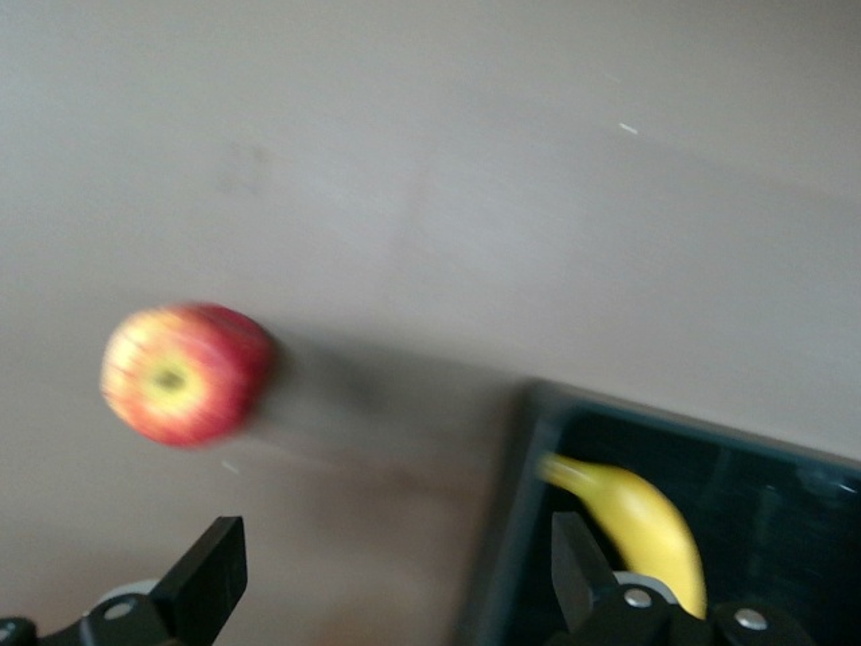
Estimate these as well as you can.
Query: Which one's closer to my fingers, the banana or the apple?
Result: The apple.
